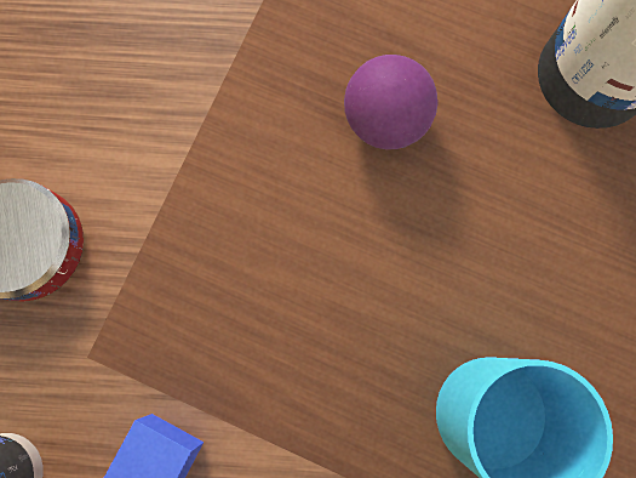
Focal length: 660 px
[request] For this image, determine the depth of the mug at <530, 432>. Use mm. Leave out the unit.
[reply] 460
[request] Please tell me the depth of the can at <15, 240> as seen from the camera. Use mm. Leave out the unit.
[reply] 458
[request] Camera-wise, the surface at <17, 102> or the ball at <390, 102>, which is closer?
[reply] ball at <390, 102>
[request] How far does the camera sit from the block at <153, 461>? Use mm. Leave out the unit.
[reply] 425
